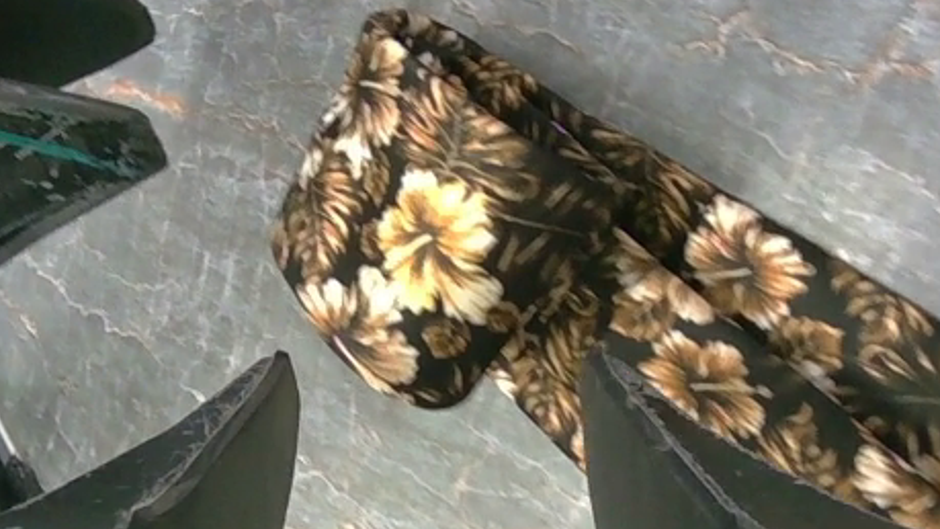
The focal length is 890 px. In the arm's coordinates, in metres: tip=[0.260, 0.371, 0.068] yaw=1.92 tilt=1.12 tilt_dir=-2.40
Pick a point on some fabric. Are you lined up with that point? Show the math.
Fabric: at (496, 236)
Spot straight below the gripper: (604, 371)
Error right in the image ~ 0.004 m
Error up in the image ~ 0.024 m
Image right, in the arm's axes = (cos(yaw), sin(yaw)) = (cos(1.92), sin(1.92)) = (-0.342, 0.940)
Image up, in the arm's axes = (-sin(yaw), cos(yaw)) = (-0.940, -0.342)
Move = error right * image right + error up * image up = 0.004 * (-0.342, 0.940) + 0.024 * (-0.940, -0.342) = (-0.024, -0.004) m
Goal = tip + move = (0.260, 0.371) + (-0.024, -0.004) = (0.236, 0.367) m
Distance to move = sqrt((-0.024)**2 + (-0.004)**2) = 0.024 m
Lined up (within 0.02 m)? 0.024 >= 0.02, so no
